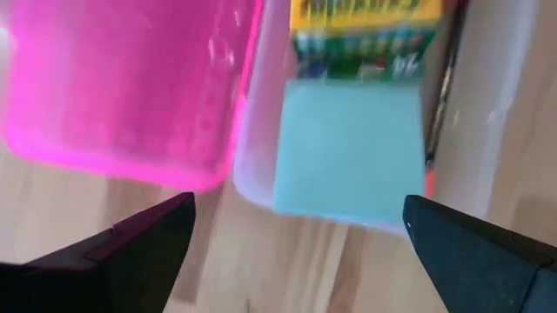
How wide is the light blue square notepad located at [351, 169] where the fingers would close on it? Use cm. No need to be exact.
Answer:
Just about 7 cm.
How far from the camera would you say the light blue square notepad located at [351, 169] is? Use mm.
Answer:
Estimated at 144 mm.
